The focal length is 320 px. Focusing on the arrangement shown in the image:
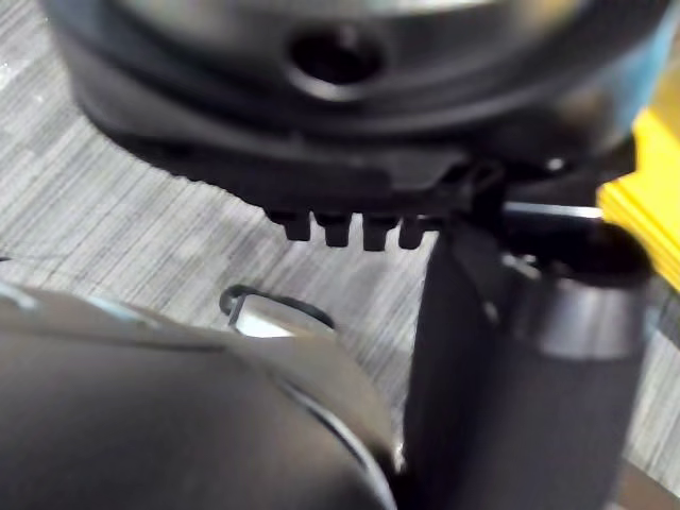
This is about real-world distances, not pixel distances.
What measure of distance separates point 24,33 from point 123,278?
1.417 feet

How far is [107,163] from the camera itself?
52.2 centimetres

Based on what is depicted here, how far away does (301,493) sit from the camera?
0.071 metres

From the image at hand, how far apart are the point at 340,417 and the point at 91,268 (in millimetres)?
612

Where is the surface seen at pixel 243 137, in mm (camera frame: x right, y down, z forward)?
(-18, -21, 50)

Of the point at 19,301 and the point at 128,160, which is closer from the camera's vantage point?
the point at 19,301

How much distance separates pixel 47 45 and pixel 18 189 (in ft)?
0.791

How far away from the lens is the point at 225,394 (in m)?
0.081

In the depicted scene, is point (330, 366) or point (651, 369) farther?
point (651, 369)

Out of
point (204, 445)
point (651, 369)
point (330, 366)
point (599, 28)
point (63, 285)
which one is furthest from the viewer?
point (651, 369)

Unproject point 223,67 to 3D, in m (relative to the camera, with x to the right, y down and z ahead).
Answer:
(-0.017, -0.027, 0.042)

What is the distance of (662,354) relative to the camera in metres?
0.703

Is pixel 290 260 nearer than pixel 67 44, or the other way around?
pixel 67 44

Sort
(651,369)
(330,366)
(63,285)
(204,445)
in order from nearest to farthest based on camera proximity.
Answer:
(204,445)
(330,366)
(63,285)
(651,369)

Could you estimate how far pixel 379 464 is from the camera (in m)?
0.078

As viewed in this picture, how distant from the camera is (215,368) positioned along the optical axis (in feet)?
0.289

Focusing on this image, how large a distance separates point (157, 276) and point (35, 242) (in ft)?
0.640

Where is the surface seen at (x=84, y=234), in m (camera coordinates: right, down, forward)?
(-0.444, -0.060, 0.522)

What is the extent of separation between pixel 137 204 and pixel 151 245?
0.234ft

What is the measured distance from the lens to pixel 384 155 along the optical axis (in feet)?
0.171

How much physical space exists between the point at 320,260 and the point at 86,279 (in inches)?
15.16

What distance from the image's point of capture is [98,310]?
90 mm

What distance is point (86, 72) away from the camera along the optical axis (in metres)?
0.045
